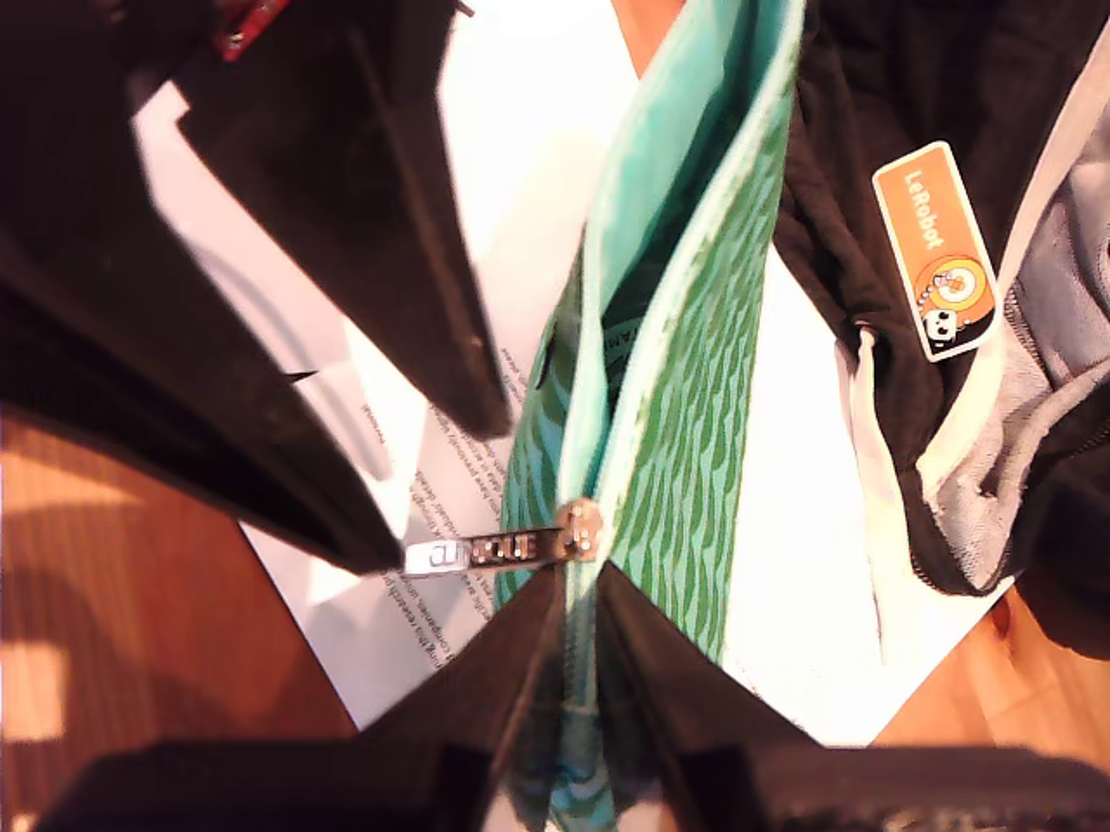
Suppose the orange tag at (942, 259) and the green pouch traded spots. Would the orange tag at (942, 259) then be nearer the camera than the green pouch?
yes
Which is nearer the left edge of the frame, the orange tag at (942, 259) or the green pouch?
the green pouch
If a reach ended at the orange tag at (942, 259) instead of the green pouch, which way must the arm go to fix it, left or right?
left
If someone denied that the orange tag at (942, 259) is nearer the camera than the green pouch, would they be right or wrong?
right
